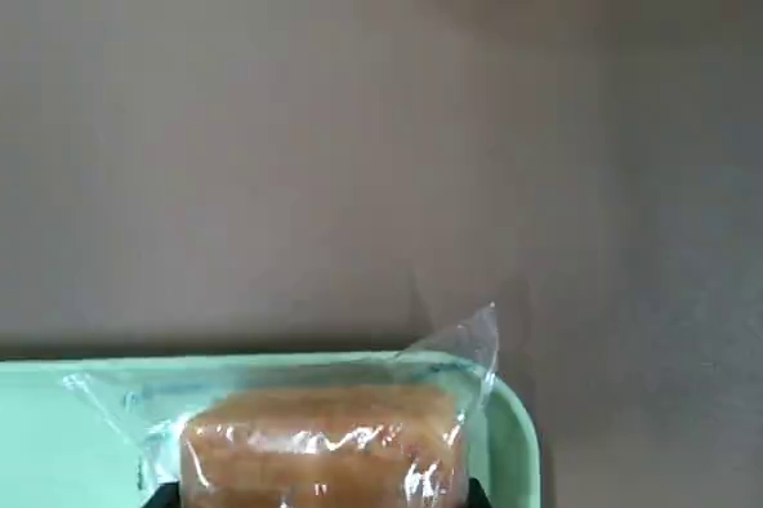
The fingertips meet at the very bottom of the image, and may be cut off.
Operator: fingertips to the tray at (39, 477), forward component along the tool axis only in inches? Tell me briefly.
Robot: Approx. 0.8 in.
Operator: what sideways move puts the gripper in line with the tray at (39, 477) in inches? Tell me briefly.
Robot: 4.1 in left.
